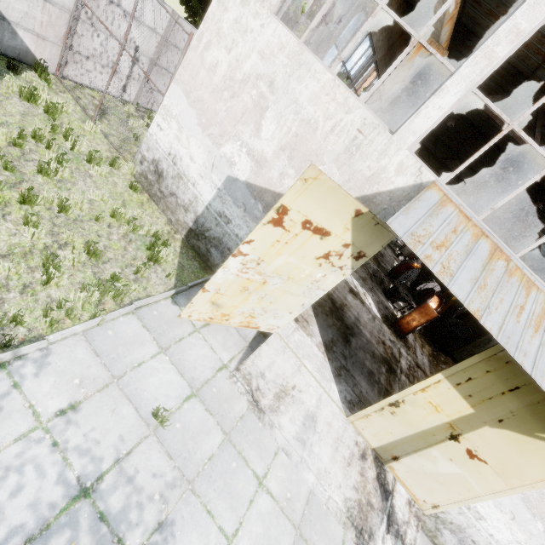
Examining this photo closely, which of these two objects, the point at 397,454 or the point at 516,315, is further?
the point at 397,454

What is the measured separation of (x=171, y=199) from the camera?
7.81 m

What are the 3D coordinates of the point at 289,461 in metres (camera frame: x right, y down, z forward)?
(0.34, 3.85, 5.54)

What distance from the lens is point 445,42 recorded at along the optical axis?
321 inches

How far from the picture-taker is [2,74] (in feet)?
24.0

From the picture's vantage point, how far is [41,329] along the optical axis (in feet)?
13.7

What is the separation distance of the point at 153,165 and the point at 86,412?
6.45 meters

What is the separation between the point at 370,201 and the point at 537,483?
6.54m

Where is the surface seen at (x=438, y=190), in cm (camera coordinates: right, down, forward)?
(300, -148, 491)

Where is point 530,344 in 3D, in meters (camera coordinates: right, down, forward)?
(3.76, 1.05, 3.98)

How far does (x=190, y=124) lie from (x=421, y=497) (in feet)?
35.6

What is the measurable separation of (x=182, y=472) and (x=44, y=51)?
1207 cm

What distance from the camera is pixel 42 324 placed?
4.11 meters

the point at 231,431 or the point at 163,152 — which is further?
the point at 163,152

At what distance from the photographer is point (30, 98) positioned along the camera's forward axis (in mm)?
7176

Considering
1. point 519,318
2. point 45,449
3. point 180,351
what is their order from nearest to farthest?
point 45,449 → point 519,318 → point 180,351

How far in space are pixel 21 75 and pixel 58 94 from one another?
852 mm

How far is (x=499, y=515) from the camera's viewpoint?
5.90 m

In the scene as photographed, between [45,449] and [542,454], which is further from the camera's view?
[542,454]

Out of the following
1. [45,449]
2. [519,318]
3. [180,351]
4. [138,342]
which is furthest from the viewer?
[180,351]

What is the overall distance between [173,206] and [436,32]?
28.8 feet

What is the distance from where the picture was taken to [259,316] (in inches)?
249

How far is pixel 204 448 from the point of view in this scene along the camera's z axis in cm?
464
